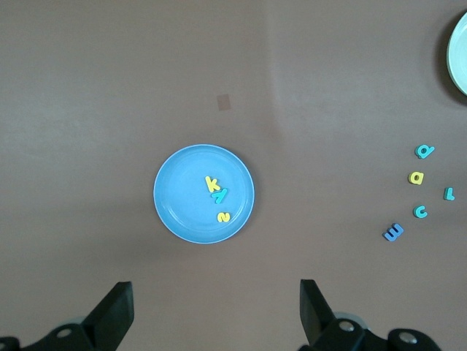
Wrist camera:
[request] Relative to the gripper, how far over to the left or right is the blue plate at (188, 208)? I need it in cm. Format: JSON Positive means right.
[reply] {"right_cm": -8.7}
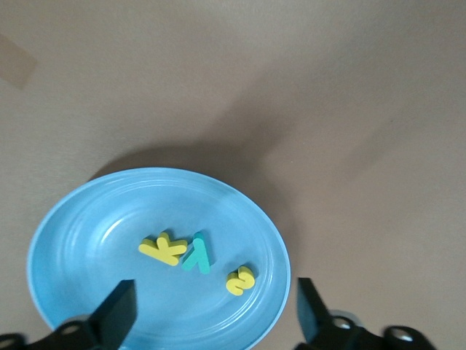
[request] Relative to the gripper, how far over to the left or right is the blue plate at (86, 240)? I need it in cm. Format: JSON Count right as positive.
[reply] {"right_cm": -10.6}
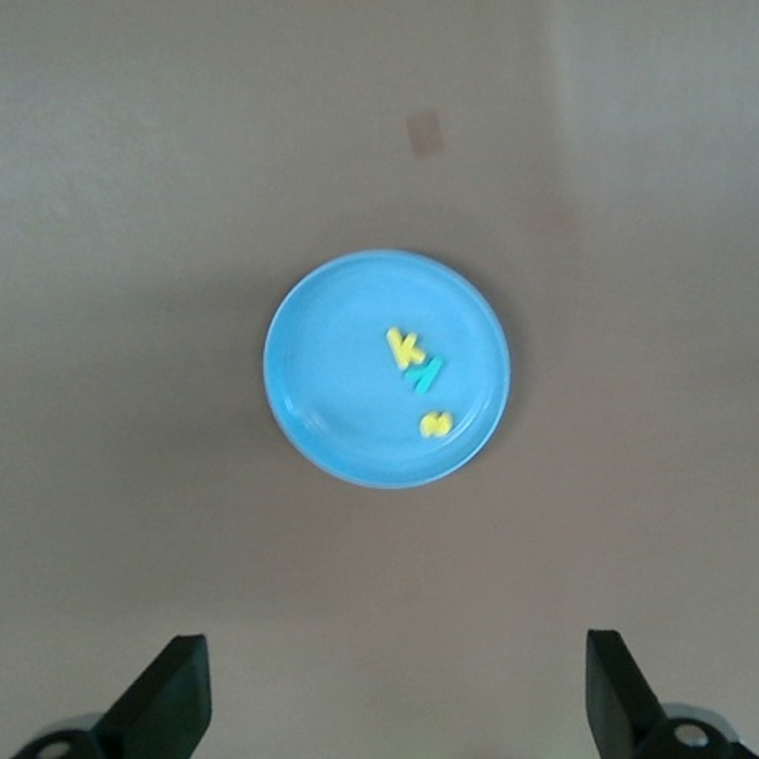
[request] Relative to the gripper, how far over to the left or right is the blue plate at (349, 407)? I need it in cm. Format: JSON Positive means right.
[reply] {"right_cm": -6.8}
